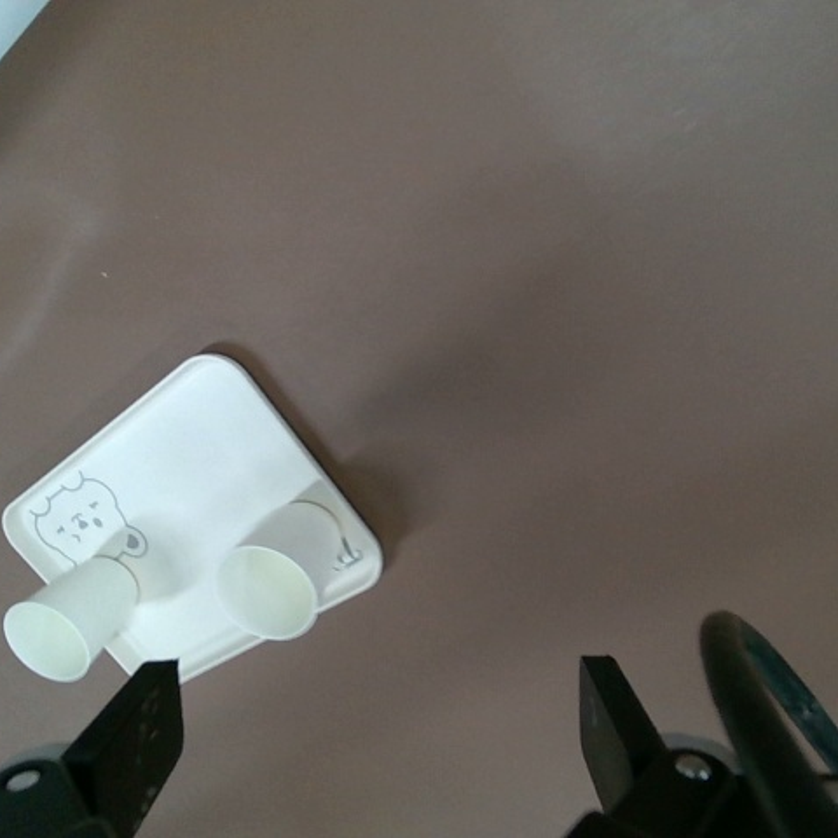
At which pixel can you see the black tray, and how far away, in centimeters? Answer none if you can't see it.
none

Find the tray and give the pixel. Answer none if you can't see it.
(203,465)

